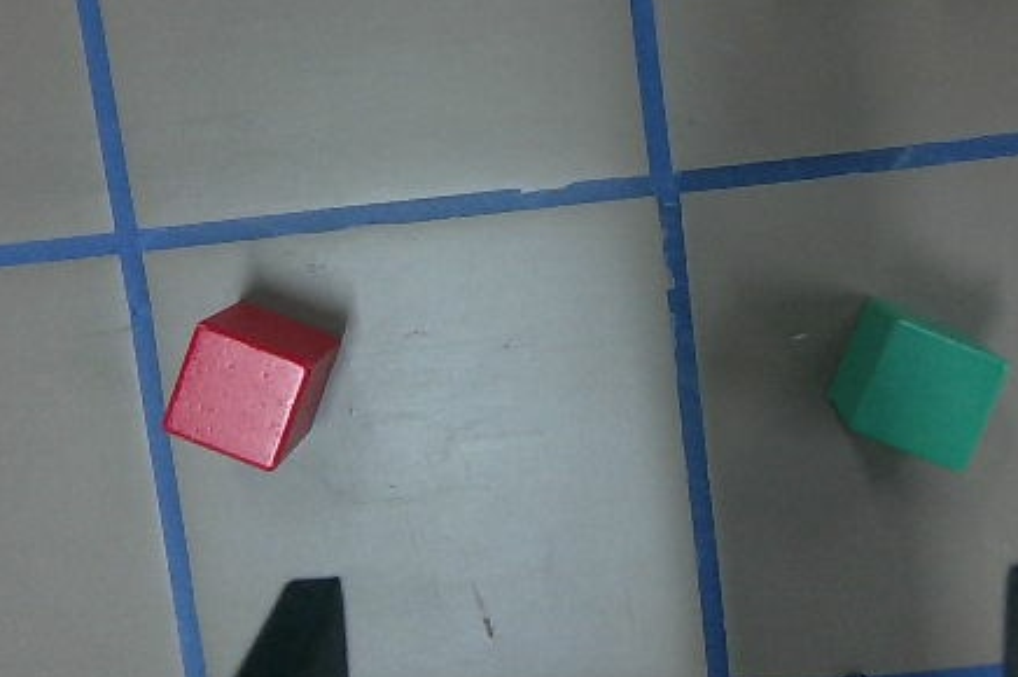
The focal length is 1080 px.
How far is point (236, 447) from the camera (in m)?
0.433
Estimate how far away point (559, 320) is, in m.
0.475
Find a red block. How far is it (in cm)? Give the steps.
Position in the image: (253, 379)
Opposite edges: (225, 454), (277, 314)
Span in the image = √((277 - 225)² + (454 - 314)²) = 149 px
Actual span ≈ 6.2 cm
Distance from the camera = focal length · actual span / span in the image = 1080 · 6.2 / 149 = 44.9 cm
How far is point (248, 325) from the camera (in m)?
0.451
